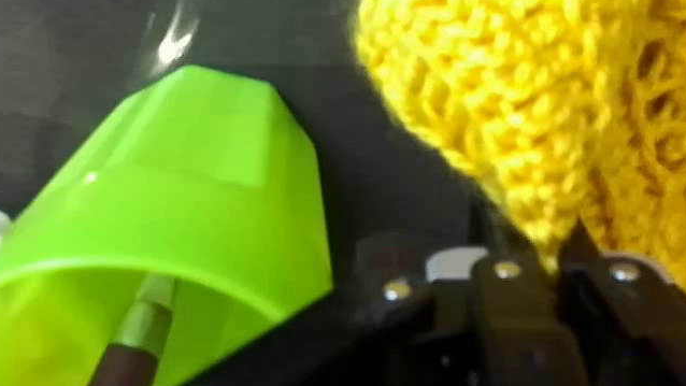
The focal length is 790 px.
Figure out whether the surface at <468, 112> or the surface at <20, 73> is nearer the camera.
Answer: The surface at <468, 112>
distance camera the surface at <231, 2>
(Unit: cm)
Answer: 23.0 cm
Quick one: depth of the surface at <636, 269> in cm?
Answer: 12.7 cm
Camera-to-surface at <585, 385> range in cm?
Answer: 9.3 cm
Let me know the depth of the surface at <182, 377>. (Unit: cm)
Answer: 19.8 cm
